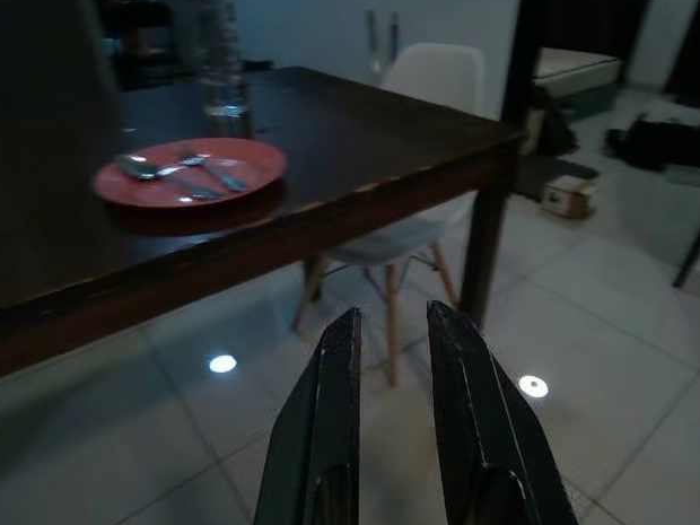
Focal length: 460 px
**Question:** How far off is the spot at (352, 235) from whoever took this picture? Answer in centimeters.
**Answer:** That's 56.5 centimeters.

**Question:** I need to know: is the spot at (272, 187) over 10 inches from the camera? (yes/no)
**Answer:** yes

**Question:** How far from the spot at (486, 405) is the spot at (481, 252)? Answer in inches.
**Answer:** Roughly 30.2 inches.

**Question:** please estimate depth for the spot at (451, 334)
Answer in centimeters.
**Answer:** The depth is 9.0 centimeters.

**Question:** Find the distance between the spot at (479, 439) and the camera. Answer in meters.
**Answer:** Looks like 0.069 meters.

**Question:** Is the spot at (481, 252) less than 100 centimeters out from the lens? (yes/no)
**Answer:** yes

